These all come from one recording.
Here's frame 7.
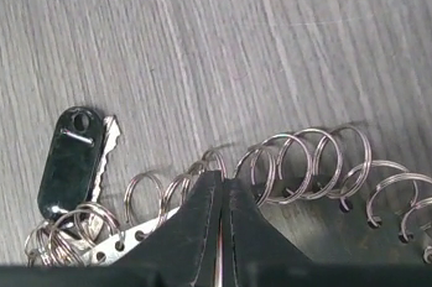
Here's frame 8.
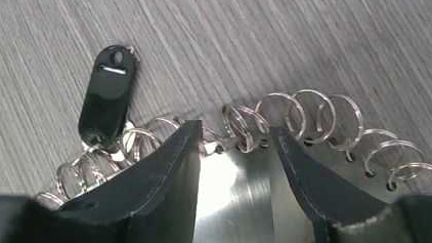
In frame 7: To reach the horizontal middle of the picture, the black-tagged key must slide right.
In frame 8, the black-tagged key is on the left.
